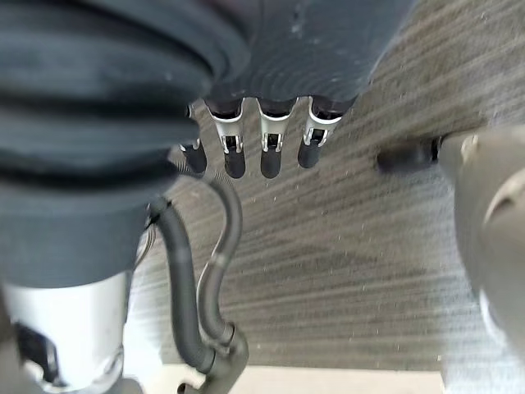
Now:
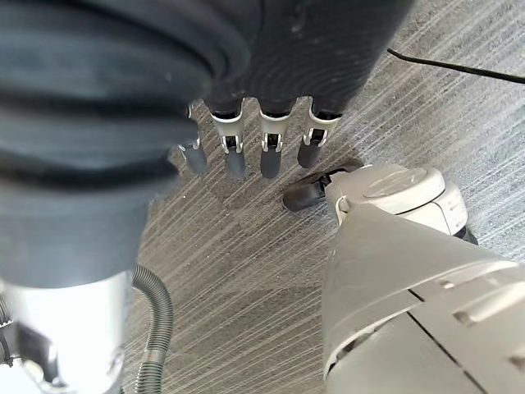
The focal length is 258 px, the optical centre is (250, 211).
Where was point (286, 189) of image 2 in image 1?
[384, 148]
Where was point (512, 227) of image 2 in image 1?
out of view
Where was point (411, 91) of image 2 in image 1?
out of view
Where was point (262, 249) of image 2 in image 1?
[333, 205]
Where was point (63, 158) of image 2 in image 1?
on the gripper
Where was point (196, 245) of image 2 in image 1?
[267, 184]
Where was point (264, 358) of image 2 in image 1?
[297, 309]
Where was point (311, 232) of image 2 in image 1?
[394, 201]
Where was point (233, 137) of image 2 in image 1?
on the gripper
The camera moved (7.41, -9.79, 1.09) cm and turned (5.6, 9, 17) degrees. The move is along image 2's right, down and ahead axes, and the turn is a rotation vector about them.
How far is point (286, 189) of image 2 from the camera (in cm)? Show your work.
Same point in image 1: (384, 148)
Lens distortion: small
With the camera's turn undone = (384, 148) rotated by (-5.6, -9, -17) degrees = (316, 149)
Parallax in y = 149 - 189 = -40 px
Pixels from centre = 149 - 211 = -62 px
Depth = (focal length × move down - pixels from centre × move ahead) / parallax = (258 × (-9.79) - (-62) × 1.09) / (-40) = (-2525.82 - (-67.58)) / (-40) = -2458.24 / (-40) = 61.5 cm
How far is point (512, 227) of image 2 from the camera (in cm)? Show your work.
Same point in image 1: out of view, so can't triangulate
Estimated depth ≈ 53.8 cm
